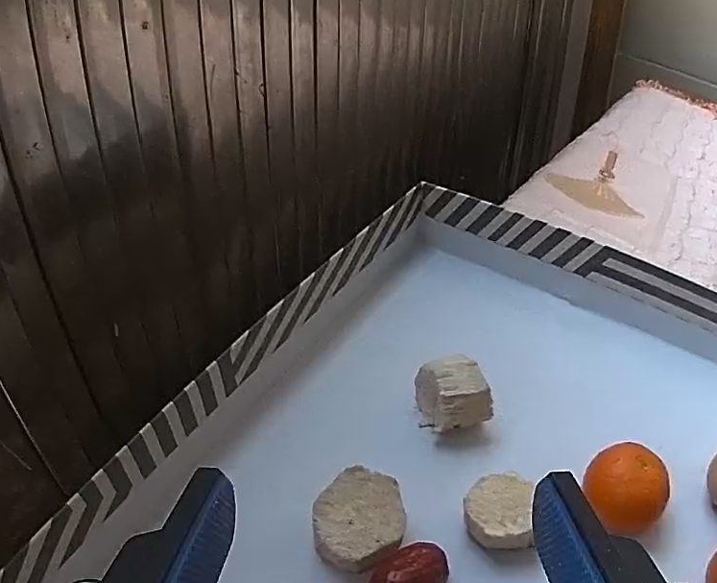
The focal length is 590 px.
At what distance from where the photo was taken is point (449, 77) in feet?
1.61

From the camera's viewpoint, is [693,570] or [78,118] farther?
[78,118]

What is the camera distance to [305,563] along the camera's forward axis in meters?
0.17

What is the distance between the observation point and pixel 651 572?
0.08 metres

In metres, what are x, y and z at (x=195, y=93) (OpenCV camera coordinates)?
(-0.080, -0.098, 0.272)

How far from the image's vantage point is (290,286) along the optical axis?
409 millimetres

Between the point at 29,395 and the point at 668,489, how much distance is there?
26.5cm

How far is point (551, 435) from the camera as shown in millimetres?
217

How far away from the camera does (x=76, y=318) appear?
0.26 metres

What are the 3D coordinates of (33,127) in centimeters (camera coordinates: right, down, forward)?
(-12.9, -6.7, 20.4)

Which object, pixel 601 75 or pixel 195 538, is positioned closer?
pixel 195 538

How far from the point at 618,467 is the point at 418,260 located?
155mm

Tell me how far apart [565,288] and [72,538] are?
0.24 metres

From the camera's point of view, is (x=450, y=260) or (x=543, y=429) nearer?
(x=543, y=429)

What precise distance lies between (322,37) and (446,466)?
0.26 m

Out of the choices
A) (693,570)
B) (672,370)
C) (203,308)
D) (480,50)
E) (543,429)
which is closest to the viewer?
(693,570)

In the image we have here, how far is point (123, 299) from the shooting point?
0.920ft

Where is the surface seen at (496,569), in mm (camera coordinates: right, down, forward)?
(45, 89, 173)

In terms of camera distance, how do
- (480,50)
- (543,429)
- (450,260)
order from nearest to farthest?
(543,429), (450,260), (480,50)

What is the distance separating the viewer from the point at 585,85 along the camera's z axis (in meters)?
0.73

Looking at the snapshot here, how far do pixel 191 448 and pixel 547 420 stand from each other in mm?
136

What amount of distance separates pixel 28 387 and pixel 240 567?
0.447ft

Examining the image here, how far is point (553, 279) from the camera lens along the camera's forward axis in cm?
28.0
